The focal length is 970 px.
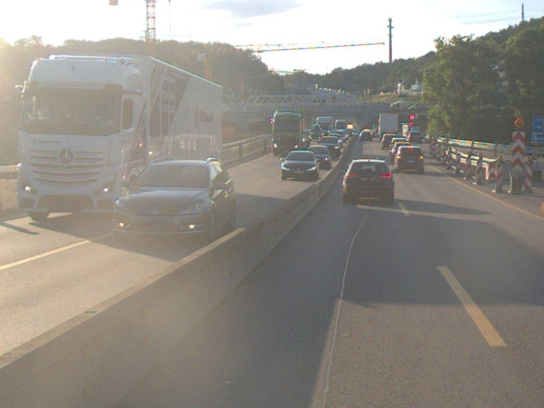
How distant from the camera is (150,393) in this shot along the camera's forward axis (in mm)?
6722

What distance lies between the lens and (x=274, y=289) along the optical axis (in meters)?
11.9

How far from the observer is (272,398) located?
643cm

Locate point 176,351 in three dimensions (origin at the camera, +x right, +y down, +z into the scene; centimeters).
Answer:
(-76, 113, 801)

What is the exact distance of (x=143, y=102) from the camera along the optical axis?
83.4ft

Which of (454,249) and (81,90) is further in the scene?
(81,90)

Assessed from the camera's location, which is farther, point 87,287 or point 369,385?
point 87,287

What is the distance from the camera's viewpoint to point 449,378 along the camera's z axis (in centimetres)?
701

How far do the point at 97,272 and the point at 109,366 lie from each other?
25.4ft

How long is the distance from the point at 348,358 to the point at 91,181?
1720 cm

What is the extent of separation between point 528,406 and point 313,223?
17241 millimetres

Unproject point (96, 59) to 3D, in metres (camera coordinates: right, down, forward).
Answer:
(-4.65, -3.68, 26.48)

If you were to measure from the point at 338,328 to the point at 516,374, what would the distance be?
8.06 ft

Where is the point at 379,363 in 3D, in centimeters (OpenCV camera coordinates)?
(84, 118, 755)

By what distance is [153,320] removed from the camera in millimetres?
7366

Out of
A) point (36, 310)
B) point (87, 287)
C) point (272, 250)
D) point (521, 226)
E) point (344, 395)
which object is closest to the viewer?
point (344, 395)

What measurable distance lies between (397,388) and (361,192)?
24439 mm

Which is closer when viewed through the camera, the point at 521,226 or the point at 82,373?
the point at 82,373

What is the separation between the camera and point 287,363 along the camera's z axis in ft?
25.0

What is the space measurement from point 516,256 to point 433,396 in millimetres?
10003

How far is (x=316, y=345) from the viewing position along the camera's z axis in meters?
8.29

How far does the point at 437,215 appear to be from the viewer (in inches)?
1059

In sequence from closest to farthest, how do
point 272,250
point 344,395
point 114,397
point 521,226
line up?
point 114,397, point 344,395, point 272,250, point 521,226
